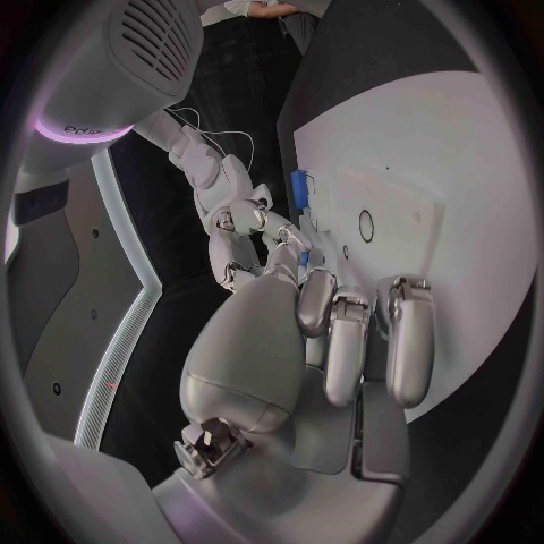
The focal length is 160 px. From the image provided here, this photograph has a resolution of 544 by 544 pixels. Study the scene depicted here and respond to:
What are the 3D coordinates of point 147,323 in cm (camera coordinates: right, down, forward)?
(-133.9, 42.9, 129.2)

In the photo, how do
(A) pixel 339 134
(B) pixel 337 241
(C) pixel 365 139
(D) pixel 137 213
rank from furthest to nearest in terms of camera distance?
(D) pixel 137 213
(B) pixel 337 241
(A) pixel 339 134
(C) pixel 365 139

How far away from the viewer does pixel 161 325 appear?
47.95 inches

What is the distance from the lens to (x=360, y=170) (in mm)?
104

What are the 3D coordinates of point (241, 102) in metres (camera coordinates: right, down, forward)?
(-0.236, -1.025, 0.872)

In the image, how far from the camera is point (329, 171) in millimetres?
170

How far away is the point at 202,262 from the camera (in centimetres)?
152.8

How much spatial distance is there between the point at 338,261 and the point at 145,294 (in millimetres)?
1947

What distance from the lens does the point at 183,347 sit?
996 mm

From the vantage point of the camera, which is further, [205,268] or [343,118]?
[205,268]

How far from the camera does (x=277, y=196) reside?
1229 millimetres

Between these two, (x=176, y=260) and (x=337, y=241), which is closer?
(x=337, y=241)

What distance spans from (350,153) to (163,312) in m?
1.78

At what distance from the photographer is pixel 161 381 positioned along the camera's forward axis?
0.82 metres

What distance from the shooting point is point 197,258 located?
1508 millimetres

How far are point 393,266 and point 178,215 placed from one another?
5.148ft

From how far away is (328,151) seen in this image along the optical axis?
0.16 meters

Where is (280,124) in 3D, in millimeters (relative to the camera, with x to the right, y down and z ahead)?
(24, -410, 435)

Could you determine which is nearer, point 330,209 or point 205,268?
point 330,209

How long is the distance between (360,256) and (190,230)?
1519mm

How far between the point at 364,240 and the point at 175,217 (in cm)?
156.7

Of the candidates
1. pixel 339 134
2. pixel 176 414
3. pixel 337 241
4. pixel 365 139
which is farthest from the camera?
pixel 176 414

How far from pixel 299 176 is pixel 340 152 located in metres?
0.13
